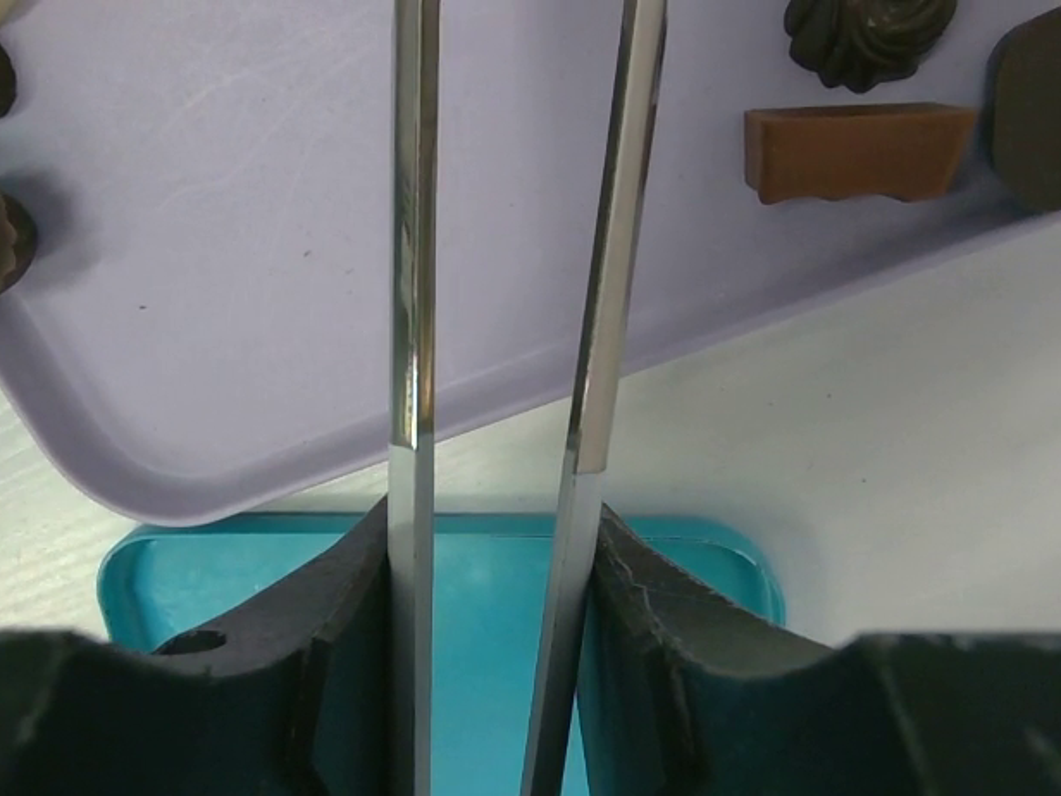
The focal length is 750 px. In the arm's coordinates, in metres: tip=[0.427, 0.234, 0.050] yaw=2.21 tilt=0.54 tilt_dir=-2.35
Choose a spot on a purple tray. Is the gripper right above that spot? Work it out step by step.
Purple tray: pixel (183, 343)
Spot straight below the gripper: (505, 431)
Offset right in the picture ≈ -0.080 m
Offset up in the picture ≈ 0.021 m
Picture right, in the arm's axes = (cos(yaw), sin(yaw)) = (cos(2.21), sin(2.21)) = (-0.597, 0.803)
Picture up, in the arm's axes = (-sin(yaw), cos(yaw)) = (-0.803, -0.597)
Move = offset right * picture right + offset up * picture up = -0.080 * (-0.597, 0.803) + 0.021 * (-0.803, -0.597) = (0.031, -0.077) m
Target = tip + move = (0.427, 0.234) + (0.031, -0.077) = (0.458, 0.157) m
Distance to move = sqrt(0.031^2 + (-0.077)^2) = 0.083 m
Lined up (within 0.02 m)? 0.083 >= 0.02, so no
